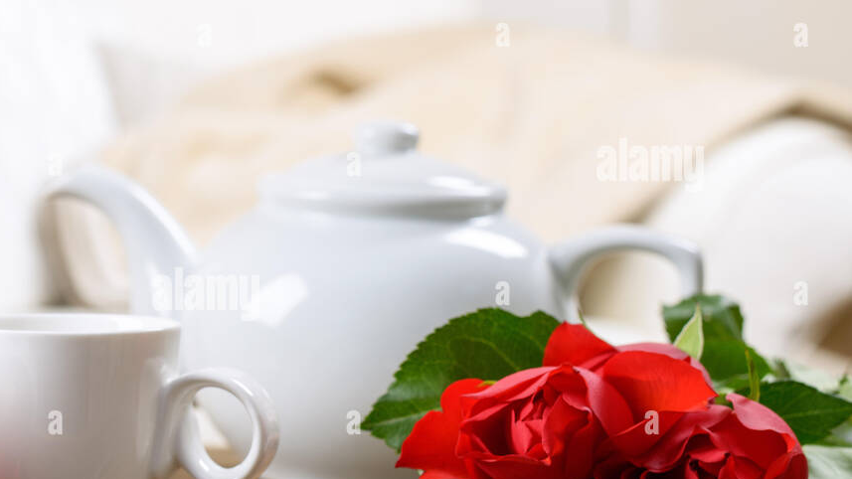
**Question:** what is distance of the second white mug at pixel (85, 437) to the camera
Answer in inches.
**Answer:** roughly 23.7 in

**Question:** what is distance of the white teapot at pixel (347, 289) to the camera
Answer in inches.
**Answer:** roughly 29.4 in

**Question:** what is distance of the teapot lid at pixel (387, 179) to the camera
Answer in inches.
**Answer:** roughly 29.9 in

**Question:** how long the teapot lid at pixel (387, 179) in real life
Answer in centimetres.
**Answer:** roughly 10.1 cm

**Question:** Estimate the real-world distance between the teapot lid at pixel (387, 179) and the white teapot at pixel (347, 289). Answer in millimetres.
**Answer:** roughly 50 mm

